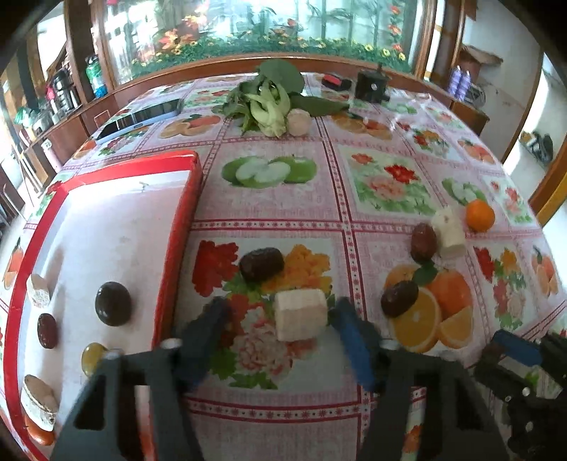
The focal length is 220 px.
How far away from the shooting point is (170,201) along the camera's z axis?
0.164 meters

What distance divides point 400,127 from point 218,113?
276 mm

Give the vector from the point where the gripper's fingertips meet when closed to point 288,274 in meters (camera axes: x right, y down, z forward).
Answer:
(0.005, -0.016, 0.003)

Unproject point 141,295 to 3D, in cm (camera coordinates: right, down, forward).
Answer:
(-9.1, 3.3, 12.0)

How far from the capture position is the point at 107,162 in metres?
0.215

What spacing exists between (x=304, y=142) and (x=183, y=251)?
0.165 meters

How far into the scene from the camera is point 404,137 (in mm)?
245

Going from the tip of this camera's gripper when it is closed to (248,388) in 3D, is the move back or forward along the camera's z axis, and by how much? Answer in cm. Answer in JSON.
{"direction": "back", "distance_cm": 3.5}

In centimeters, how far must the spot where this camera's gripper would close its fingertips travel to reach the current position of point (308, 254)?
3.6

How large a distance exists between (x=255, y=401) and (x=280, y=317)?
1.97 inches

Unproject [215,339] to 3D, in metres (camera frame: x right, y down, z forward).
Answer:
(-0.028, 0.041, 0.086)

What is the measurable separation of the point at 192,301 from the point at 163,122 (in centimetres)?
29.7

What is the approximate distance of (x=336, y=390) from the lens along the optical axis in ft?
0.313

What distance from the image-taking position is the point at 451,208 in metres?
0.134

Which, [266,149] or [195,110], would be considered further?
[195,110]

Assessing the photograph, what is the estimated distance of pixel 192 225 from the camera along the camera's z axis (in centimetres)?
15.3

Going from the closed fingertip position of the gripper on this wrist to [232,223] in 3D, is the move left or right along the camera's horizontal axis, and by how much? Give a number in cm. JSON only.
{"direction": "left", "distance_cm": 3.4}

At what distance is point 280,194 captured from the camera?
170 mm

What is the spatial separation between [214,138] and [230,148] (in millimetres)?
37

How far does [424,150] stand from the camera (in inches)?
9.08

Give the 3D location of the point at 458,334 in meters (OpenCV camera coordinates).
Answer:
(0.127, 0.064, 0.107)

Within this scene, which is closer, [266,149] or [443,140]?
[266,149]

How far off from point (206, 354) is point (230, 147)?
0.200m

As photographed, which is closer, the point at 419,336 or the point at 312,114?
the point at 419,336

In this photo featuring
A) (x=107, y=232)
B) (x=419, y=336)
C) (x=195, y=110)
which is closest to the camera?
(x=419, y=336)

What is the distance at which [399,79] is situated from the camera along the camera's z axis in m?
0.808

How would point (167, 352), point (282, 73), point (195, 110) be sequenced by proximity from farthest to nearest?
1. point (195, 110)
2. point (282, 73)
3. point (167, 352)
